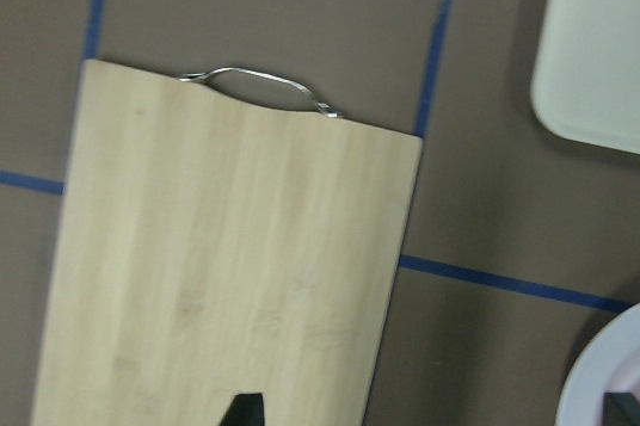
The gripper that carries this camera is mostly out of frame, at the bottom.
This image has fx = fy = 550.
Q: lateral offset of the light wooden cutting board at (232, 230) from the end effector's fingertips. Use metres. Left: 0.127 metres.
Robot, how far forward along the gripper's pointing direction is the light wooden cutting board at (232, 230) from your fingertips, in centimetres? ~25.1 centimetres.
